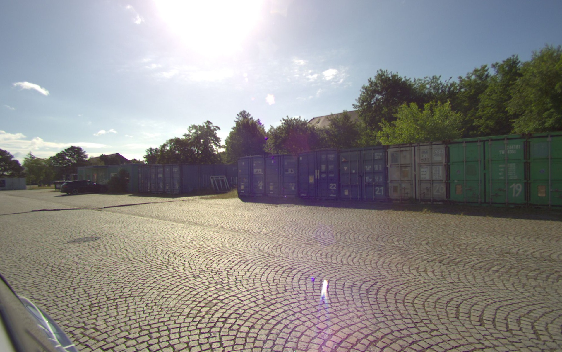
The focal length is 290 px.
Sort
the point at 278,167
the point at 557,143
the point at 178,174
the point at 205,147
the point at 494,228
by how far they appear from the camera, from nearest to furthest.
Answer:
the point at 494,228 → the point at 557,143 → the point at 278,167 → the point at 178,174 → the point at 205,147

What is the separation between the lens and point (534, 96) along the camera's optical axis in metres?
27.5

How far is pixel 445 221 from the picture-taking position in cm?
824

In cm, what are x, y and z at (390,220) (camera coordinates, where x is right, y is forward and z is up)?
(337, 861, -131)

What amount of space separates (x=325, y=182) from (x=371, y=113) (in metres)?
25.2

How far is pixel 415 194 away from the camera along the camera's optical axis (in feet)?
41.0

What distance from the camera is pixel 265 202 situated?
15.2m

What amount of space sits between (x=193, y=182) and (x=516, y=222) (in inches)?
875

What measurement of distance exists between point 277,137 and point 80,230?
33.2 m

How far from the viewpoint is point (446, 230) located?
7099 millimetres

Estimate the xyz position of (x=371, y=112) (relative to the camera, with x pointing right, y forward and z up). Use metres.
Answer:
(11.91, 36.92, 7.69)

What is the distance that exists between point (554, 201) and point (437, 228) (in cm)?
570

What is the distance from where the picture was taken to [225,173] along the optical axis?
92.0 ft

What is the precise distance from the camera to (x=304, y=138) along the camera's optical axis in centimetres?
4017

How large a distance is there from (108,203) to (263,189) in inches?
409

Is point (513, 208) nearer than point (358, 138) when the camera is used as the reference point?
Yes

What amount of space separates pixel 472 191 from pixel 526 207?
1.67 meters

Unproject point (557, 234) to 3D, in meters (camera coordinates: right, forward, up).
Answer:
(5.92, 6.16, -1.22)

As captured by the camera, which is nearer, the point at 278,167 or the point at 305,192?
the point at 305,192

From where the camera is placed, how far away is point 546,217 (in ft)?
27.3

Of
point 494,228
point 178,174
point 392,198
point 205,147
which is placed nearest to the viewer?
point 494,228

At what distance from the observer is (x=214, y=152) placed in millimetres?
65710

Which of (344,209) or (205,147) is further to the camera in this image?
(205,147)
